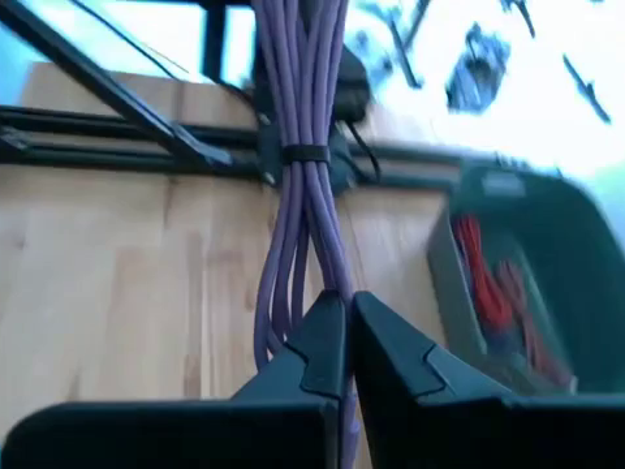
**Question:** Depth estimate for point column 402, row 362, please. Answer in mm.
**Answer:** 68 millimeters.

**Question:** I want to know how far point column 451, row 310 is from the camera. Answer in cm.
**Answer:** 47.7 centimeters.

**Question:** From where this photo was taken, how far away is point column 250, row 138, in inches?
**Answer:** 22.5 inches.

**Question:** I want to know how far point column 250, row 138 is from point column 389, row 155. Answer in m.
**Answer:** 0.207 meters.

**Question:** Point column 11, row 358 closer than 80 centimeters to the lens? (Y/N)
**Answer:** Y.

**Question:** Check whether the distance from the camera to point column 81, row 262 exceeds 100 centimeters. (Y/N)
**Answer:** N.

